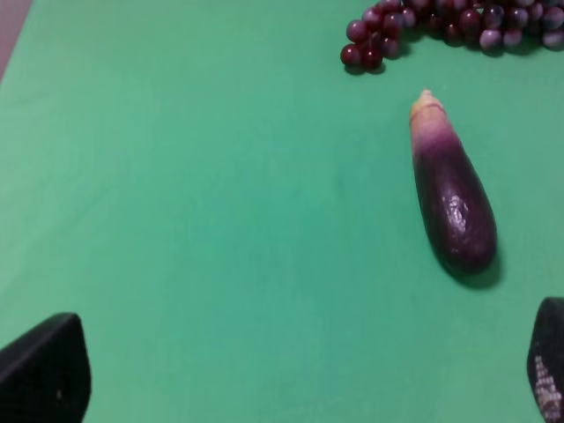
At which pixel can you see an eggplant, and how far away, in millimetres? Return JSON. -> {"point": [452, 191], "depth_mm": 355}
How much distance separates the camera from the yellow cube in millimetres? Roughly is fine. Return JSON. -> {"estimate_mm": null}
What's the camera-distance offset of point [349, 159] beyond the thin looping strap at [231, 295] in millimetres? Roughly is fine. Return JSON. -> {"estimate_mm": null}
